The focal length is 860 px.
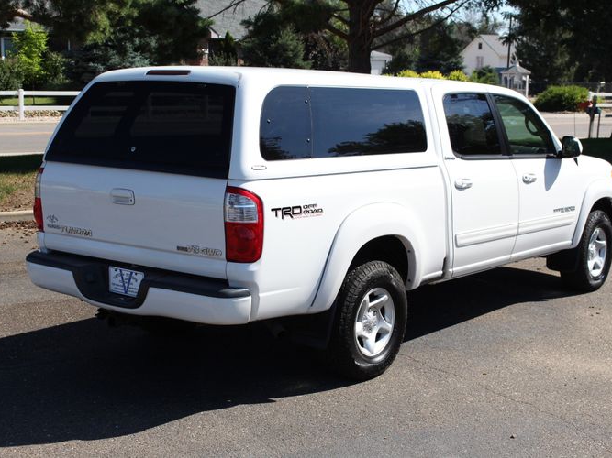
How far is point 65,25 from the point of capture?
16.1m

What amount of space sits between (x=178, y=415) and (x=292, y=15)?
12.7 m

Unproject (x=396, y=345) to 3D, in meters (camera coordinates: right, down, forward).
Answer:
(0.62, 0.80, 5.83)

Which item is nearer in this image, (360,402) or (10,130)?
(360,402)

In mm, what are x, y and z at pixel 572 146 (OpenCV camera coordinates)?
(2326, -726, 7466)

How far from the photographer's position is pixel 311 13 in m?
16.4

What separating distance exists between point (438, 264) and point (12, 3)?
12.5 metres

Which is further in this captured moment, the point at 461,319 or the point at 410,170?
the point at 461,319

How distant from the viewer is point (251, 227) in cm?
480

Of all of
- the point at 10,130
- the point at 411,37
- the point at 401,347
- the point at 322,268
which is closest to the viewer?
the point at 322,268

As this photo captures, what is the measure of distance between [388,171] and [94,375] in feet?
7.82

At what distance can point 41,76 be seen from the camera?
39478 millimetres

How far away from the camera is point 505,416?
5.11 metres

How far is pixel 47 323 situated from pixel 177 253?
2.29 meters

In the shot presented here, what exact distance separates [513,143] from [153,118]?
10.5 ft

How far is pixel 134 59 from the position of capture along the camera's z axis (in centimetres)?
3481

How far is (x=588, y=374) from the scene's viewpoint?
5.87 meters

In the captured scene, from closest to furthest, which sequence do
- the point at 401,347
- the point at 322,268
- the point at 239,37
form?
the point at 322,268 → the point at 401,347 → the point at 239,37

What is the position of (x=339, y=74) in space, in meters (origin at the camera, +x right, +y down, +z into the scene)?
(0.22, -1.04, 5.76)

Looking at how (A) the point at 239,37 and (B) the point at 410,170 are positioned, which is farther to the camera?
(A) the point at 239,37

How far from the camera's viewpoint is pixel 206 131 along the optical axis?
5.06m

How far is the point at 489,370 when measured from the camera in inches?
233

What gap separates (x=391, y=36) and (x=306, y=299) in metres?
17.7
